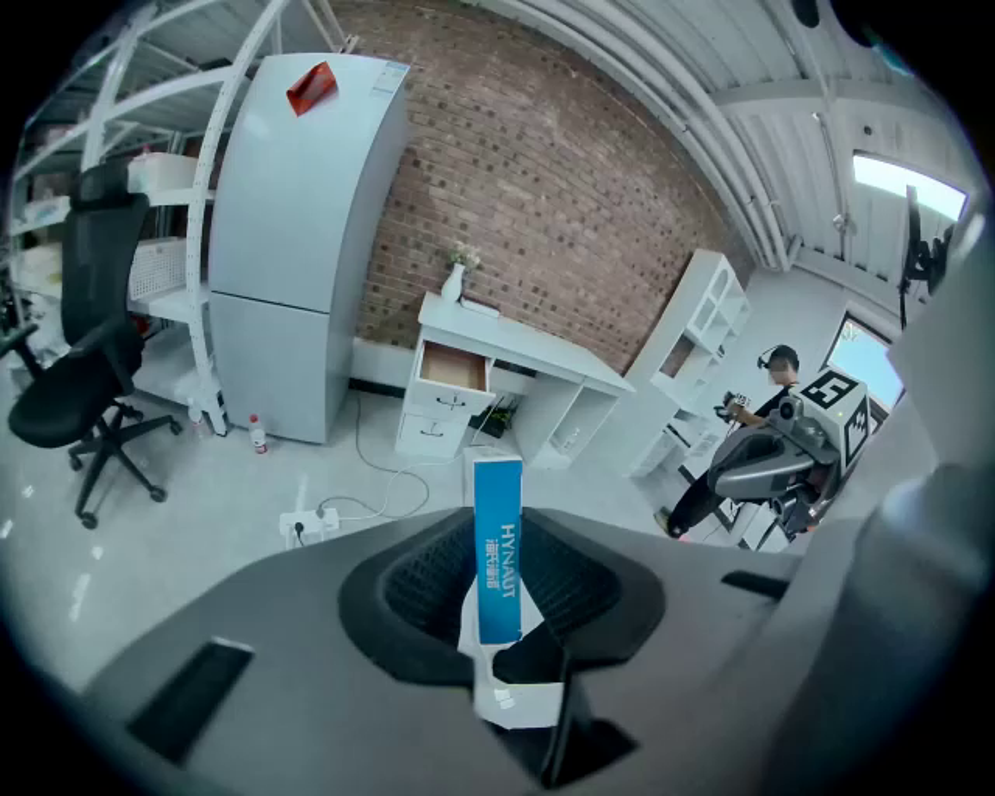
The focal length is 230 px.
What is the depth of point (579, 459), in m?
1.98
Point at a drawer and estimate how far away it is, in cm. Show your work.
Location: (423, 436)
Opposite edges: (398, 432), (460, 439)
Span in pixels = sqrt((460 - 398)^2 + (439 - 432)^2) = 62 px
Physical span ≈ 34.8 cm
Depth = focal length * physical span / span in pixels = 230 * 34.8 / 62 = 129.1 cm
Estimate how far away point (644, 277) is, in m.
1.67
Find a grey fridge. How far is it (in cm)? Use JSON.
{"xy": [313, 241], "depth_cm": 57.4}
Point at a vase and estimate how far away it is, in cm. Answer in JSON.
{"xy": [454, 286], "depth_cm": 129.1}
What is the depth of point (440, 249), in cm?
124.1
